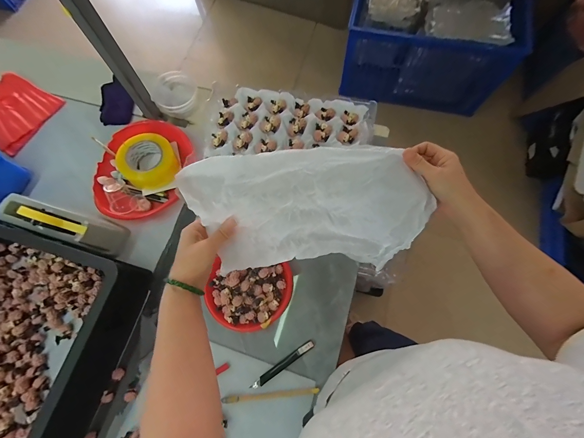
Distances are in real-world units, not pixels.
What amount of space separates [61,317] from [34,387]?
127 millimetres

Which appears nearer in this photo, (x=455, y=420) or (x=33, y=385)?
(x=455, y=420)

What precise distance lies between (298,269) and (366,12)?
160.5cm

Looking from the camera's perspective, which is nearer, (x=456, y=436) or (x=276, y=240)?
(x=456, y=436)

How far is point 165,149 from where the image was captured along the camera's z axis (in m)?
0.606

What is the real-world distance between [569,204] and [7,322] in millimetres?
1955

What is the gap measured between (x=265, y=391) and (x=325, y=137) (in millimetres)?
502

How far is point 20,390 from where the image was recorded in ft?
1.592

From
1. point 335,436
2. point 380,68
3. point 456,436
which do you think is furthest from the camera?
point 380,68

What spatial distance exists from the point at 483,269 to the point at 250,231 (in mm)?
328

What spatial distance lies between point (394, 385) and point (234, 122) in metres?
0.495

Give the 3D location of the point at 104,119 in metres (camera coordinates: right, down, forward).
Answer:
(-0.499, -0.266, 0.682)

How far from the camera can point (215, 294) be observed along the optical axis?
1.738 ft

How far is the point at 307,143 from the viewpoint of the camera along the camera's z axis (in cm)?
48.8

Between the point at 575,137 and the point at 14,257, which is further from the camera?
the point at 575,137

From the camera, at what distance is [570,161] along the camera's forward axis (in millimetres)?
1159

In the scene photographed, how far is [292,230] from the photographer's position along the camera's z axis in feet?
1.276

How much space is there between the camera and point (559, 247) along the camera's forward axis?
1218mm

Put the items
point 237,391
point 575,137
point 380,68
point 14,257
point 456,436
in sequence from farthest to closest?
point 380,68 → point 575,137 → point 14,257 → point 237,391 → point 456,436

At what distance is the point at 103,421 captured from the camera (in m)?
0.494

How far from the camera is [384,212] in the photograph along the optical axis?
1.273ft

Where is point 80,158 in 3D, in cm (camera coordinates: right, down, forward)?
(-56.1, -16.1, 67.8)

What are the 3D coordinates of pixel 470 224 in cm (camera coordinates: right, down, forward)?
(24.3, 0.8, 34.8)
